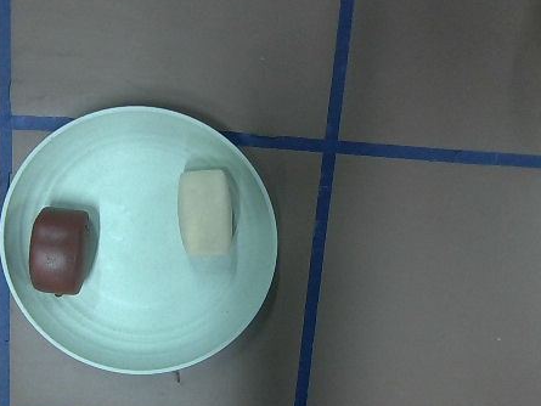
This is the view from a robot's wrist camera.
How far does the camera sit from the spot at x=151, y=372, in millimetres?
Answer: 416
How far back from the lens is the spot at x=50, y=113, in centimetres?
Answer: 40.4
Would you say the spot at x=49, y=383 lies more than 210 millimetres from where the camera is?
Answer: yes
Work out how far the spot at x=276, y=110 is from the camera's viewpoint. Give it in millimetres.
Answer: 424
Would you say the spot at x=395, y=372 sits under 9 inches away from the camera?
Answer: no
